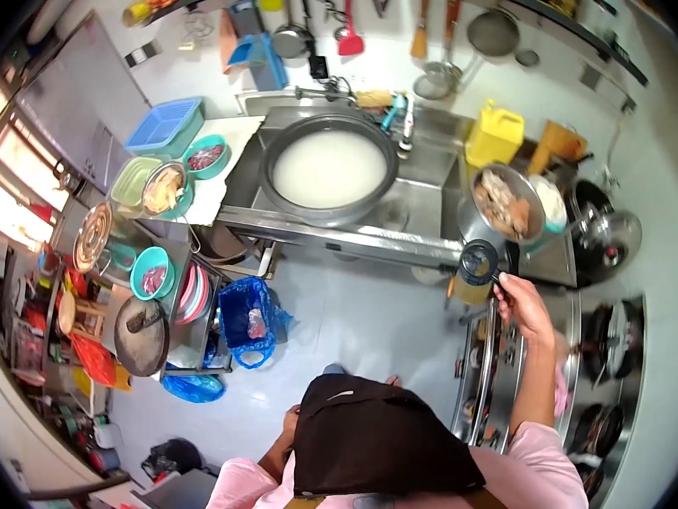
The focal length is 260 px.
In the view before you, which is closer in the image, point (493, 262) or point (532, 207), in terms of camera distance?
point (493, 262)

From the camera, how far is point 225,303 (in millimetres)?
1208

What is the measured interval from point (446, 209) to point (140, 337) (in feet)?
4.98

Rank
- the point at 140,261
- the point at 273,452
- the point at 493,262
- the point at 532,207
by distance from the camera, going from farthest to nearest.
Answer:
1. the point at 140,261
2. the point at 532,207
3. the point at 273,452
4. the point at 493,262

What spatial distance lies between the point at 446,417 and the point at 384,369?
1.594 feet

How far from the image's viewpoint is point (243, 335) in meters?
1.35

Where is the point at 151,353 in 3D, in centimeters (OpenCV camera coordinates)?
(-75.5, 39.4, 78.7)

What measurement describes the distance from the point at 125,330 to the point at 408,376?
1.54 m

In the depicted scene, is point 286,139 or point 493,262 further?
point 286,139

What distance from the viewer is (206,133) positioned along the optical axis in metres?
1.23

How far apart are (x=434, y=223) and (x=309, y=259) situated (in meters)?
0.78

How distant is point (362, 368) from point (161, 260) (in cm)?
123.1

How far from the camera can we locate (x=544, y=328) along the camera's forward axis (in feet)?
1.03

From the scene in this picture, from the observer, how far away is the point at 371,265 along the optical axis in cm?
160.9

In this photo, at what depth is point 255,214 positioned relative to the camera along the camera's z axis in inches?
36.91

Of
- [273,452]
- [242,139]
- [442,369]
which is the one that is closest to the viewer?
[273,452]

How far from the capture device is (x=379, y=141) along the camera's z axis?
2.696 feet

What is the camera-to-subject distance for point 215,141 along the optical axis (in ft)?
3.27

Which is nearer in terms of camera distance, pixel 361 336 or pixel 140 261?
pixel 140 261

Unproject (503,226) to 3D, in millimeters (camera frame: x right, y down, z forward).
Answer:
(548, -95, 739)

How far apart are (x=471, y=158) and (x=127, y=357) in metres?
1.74

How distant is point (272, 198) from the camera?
2.475 ft

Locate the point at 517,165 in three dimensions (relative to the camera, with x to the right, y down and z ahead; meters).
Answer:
(0.982, -0.497, 1.130)
